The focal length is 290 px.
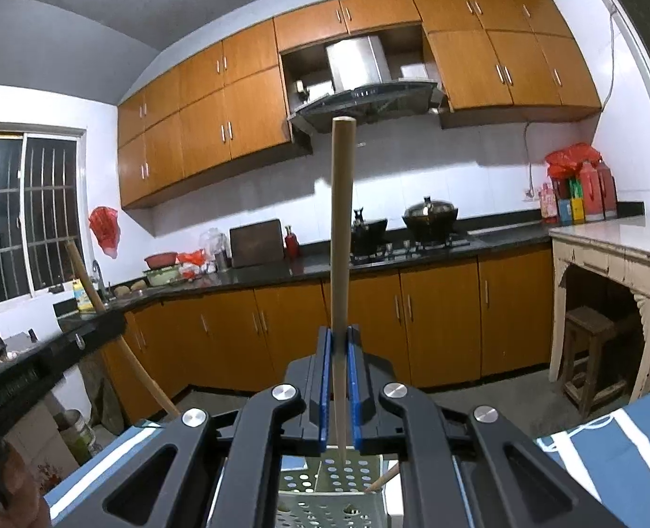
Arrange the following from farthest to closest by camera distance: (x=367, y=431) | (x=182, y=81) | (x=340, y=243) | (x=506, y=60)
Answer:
(x=182, y=81) → (x=506, y=60) → (x=340, y=243) → (x=367, y=431)

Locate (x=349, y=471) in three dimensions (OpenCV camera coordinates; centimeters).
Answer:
(2.2, 21.5, 24.6)

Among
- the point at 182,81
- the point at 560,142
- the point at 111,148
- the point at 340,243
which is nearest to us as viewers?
the point at 340,243

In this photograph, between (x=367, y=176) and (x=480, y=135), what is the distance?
2.702 ft

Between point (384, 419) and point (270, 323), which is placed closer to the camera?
point (384, 419)

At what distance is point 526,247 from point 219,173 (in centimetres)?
195.0

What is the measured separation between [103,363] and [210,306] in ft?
2.53

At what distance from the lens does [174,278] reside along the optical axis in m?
2.08

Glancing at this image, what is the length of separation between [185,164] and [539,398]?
8.288 ft

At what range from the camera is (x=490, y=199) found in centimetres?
164.1

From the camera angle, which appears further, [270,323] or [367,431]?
[270,323]

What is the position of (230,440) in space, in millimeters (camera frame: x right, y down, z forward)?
(-26, 47, 65)

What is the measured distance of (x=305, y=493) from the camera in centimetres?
19.9

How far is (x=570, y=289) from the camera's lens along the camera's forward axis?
103.7 cm

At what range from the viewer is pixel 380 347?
1410 mm

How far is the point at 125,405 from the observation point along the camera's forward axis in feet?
4.18

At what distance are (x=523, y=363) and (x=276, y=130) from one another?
190.6 centimetres

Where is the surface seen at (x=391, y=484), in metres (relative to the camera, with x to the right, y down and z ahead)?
(0.088, 0.310, 0.316)

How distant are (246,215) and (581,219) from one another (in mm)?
2310

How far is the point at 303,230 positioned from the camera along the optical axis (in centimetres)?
200.5

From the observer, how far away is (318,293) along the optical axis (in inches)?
56.82

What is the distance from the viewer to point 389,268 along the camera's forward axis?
1334mm

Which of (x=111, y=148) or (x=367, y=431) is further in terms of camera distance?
(x=111, y=148)
